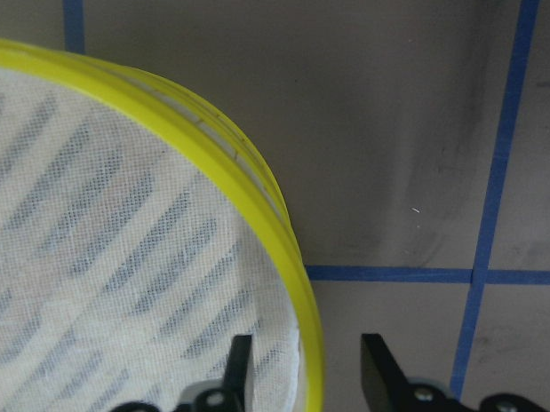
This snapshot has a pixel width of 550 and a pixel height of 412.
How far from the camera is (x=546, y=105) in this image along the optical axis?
0.767ft

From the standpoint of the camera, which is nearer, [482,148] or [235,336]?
[235,336]

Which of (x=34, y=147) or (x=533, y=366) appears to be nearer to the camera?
(x=34, y=147)

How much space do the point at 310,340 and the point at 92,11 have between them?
0.637ft

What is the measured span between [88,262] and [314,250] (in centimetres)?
13.5

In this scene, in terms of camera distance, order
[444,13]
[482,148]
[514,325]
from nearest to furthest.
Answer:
[444,13], [482,148], [514,325]

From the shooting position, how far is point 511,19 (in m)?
0.220

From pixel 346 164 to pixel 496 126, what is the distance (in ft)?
0.294

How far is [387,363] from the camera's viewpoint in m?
0.131

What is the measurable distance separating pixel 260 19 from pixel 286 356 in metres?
0.166

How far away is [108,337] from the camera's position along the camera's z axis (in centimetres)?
16.3

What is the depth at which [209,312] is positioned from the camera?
16.2 centimetres

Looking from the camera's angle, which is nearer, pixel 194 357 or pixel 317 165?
pixel 194 357

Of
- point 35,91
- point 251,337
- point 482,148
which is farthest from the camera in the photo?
point 482,148

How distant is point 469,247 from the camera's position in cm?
25.5

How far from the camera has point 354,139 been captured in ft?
0.766

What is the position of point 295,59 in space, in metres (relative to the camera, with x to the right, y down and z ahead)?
(0.011, -0.079, 0.220)

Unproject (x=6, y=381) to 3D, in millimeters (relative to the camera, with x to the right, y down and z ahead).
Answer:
(-108, 71, 166)

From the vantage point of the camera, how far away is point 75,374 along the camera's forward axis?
167 millimetres

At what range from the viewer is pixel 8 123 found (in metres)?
0.137

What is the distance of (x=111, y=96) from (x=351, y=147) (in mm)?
156

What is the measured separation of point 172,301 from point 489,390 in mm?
245

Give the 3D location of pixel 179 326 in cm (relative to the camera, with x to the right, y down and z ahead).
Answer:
(-3.8, 4.8, 16.3)
